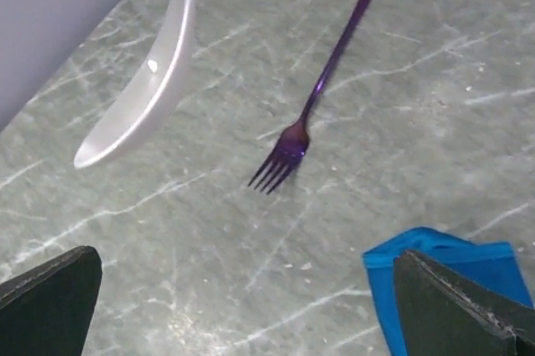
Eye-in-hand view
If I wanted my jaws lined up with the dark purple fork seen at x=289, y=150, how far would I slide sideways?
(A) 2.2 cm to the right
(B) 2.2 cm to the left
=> A
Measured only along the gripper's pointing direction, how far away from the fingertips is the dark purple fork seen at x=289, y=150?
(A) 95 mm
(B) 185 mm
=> B
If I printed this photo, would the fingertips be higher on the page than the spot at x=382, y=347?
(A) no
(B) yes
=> B
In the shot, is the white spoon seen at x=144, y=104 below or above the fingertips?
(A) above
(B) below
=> A
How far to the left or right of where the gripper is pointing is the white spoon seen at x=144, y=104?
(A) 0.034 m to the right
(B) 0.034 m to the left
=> B
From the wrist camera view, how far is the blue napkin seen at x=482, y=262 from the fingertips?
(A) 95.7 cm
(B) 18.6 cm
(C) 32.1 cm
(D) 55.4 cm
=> B
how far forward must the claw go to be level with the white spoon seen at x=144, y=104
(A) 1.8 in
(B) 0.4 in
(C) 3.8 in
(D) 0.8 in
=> A
